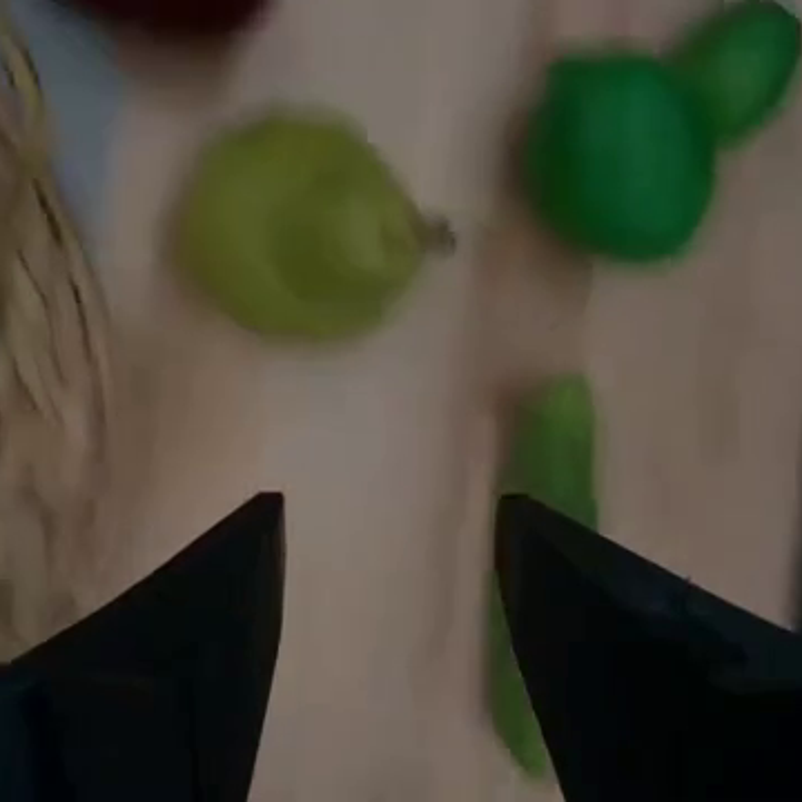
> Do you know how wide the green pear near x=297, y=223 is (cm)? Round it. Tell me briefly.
From the image, the width of the green pear near x=297, y=223 is estimated at 8 cm.
